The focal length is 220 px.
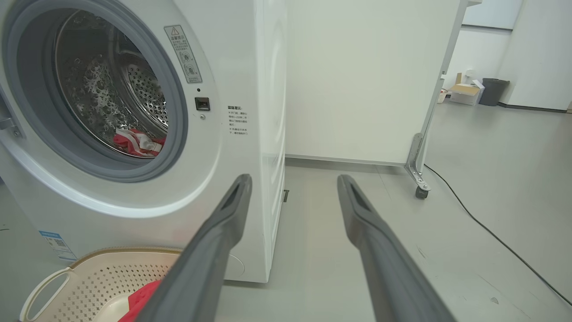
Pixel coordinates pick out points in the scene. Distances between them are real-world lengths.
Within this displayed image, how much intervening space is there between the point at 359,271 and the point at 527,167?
4.133 feet

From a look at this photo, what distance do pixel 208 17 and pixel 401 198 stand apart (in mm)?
887

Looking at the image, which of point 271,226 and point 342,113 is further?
point 342,113

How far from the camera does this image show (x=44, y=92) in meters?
0.372

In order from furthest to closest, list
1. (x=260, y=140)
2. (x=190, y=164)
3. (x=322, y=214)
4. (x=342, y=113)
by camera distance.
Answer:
1. (x=342, y=113)
2. (x=322, y=214)
3. (x=190, y=164)
4. (x=260, y=140)

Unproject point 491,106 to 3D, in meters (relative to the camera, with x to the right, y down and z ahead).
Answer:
(2.228, -0.562, 2.302)

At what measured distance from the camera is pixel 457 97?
2372 mm

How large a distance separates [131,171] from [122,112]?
1.091 ft

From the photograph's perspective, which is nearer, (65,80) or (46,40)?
(46,40)

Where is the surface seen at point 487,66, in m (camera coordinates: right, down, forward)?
(2.233, -1.011, 2.336)

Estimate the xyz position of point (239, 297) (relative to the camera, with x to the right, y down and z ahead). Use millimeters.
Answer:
(-105, 321, 505)

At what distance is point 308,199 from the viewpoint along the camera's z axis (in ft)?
2.752

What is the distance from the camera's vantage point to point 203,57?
0.295 metres

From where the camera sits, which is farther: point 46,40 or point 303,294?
point 303,294

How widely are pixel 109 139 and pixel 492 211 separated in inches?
49.21

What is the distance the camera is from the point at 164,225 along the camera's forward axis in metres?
0.434

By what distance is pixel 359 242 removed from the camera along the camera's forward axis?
0.257 ft

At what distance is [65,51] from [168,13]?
0.330 meters

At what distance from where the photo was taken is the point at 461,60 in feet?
7.747

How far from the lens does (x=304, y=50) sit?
0.786 meters

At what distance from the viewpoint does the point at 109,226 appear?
17.76 inches

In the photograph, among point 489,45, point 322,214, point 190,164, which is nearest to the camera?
point 190,164

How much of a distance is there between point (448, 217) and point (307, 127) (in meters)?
0.623
